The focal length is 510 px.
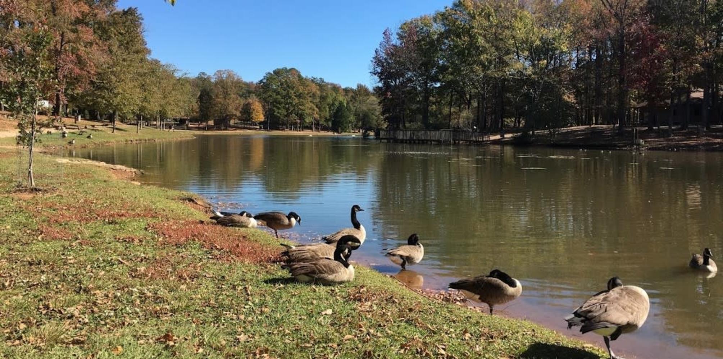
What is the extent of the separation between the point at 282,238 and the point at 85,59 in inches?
2133

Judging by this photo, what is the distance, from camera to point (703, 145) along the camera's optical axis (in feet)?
167

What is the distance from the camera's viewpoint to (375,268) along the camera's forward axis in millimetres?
12117

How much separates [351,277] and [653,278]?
7.02 m

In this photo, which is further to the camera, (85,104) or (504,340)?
(85,104)

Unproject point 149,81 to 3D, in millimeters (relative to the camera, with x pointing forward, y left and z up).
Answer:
(77062, 31892, 14823)

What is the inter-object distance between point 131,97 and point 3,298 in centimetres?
6600

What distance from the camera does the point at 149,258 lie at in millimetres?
9000

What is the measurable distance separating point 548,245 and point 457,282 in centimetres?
588

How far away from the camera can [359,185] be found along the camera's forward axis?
90.3 ft

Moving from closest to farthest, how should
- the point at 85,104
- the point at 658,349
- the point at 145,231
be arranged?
the point at 658,349
the point at 145,231
the point at 85,104

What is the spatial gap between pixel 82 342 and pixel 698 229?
17.2 m

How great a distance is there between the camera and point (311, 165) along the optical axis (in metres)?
40.2

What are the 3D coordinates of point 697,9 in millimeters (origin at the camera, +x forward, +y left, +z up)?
(52781, -34627, 17526)

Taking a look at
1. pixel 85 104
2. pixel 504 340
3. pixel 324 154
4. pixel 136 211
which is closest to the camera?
pixel 504 340

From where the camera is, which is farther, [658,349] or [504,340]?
[658,349]

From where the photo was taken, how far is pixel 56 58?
177 ft

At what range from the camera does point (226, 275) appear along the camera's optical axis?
27.4 ft

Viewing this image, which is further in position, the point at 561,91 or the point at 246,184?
the point at 561,91

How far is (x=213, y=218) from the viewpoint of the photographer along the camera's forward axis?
14.2m

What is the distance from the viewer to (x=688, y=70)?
52188mm

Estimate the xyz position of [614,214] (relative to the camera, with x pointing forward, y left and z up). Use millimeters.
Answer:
(18641, -9219, -1269)

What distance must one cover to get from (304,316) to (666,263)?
390 inches
